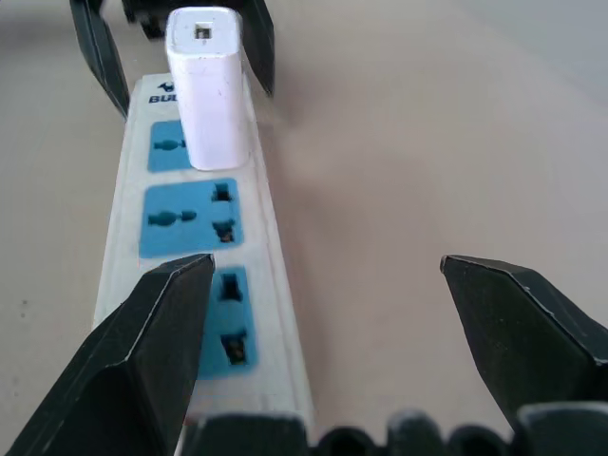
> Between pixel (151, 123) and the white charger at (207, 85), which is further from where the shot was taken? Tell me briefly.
Of the white charger at (207, 85) and pixel (151, 123), the camera is farther from pixel (151, 123).
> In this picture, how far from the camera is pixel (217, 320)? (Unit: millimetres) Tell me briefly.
The distance between the lens and pixel (217, 320) is 108 millimetres.
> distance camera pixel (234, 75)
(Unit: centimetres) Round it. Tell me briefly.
Pixel (234, 75) lies at roughly 12 centimetres from the camera.
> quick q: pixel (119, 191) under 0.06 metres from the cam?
No
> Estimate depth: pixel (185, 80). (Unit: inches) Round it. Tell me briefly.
The camera is separated from pixel (185, 80) by 5 inches.
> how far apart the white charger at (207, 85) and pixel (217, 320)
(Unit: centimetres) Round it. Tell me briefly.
The distance of the white charger at (207, 85) from pixel (217, 320) is about 7 centimetres.
